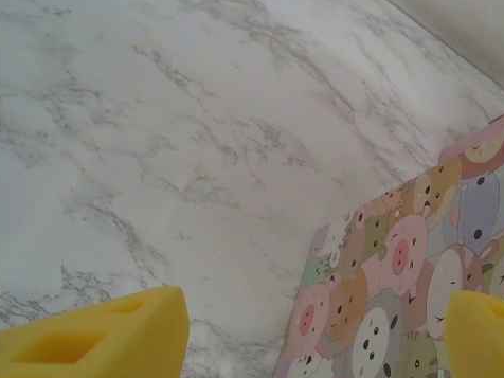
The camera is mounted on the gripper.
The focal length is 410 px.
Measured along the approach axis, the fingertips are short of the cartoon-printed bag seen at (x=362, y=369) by 11 cm.
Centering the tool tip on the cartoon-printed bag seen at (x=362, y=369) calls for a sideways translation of 3 cm to the right.
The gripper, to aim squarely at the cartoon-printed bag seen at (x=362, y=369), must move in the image down.
